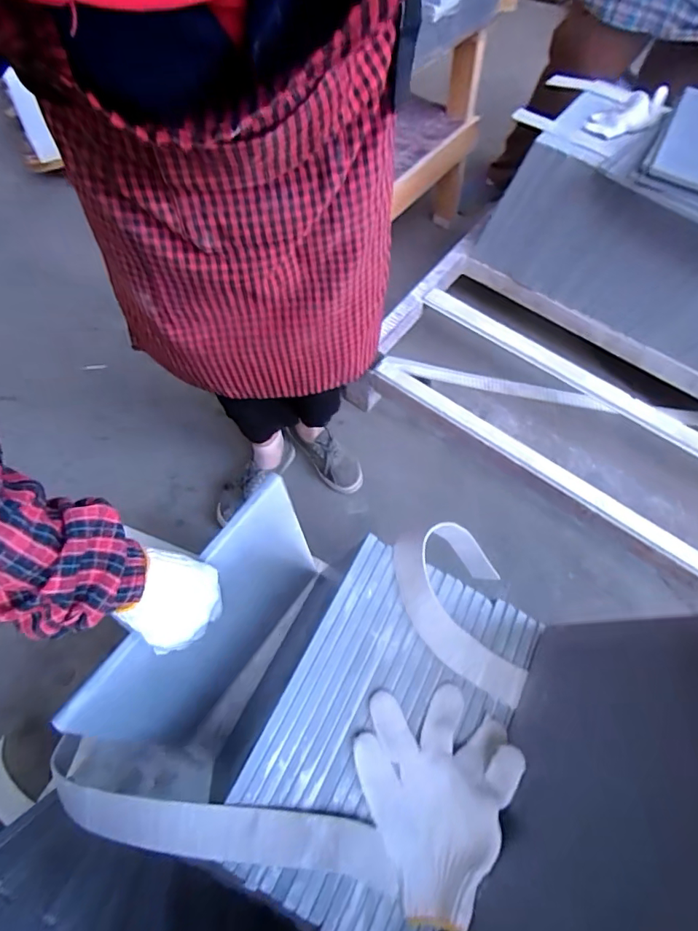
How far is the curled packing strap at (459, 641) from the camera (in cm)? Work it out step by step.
Edge pixels: (451, 521), (505, 706)
Physical size ≈ 18.5 cm
Size in the image = sqrt((505 - 451)^2 + (706 - 521)^2) = 193 px
Focal length ≈ 490 px
Depth = focal length * physical size / size in the image = 490 * 18.5 / 193 = 47.0 cm
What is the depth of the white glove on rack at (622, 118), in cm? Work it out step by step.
Edge pixels: (585, 130), (668, 89)
Physical size ≈ 18.7 cm
Size in the image = sqrt((668 - 585)^2 + (130 - 89)^2) = 93 px
Depth = focal length * physical size / size in the image = 490 * 18.7 / 93 = 98.5 cm
